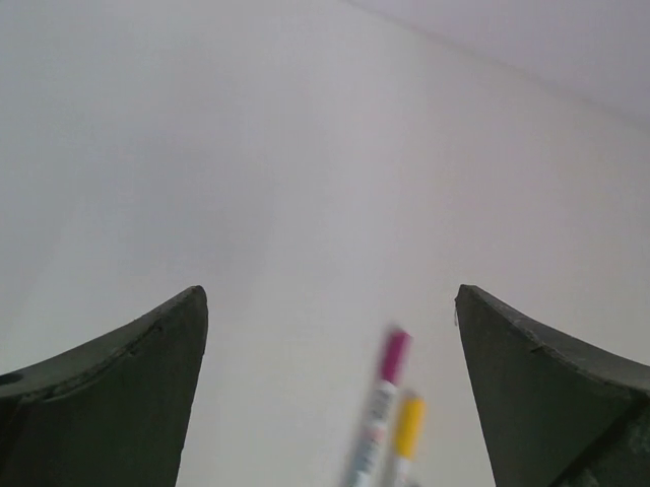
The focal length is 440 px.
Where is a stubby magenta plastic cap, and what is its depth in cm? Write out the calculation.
Pixel: (398, 340)
Opposite edges: (386, 380), (402, 330)
Span in the image = √((402 - 386)² + (380 - 330)²) = 52 px
True span ≈ 4.1 cm
Depth = focal length × true span / span in the image = 440 × 4.1 / 52 = 34.7 cm
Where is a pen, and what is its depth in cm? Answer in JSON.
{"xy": [371, 441], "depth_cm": 29.9}
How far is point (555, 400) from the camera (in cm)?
8.3
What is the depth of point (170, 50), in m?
0.37
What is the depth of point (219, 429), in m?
0.27
